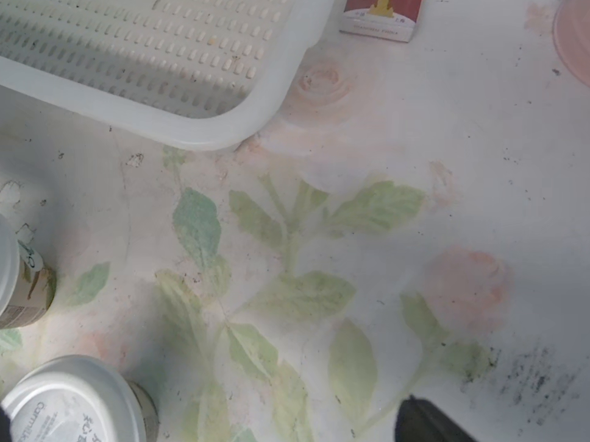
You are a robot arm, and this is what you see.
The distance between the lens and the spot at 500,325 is 10.4 in.
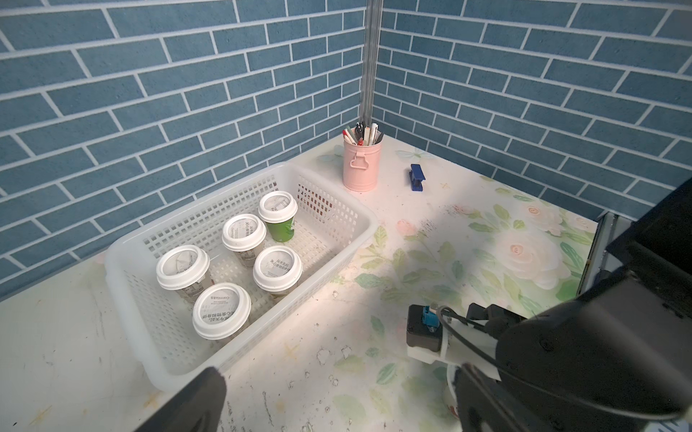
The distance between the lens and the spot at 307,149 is 31.7 in.
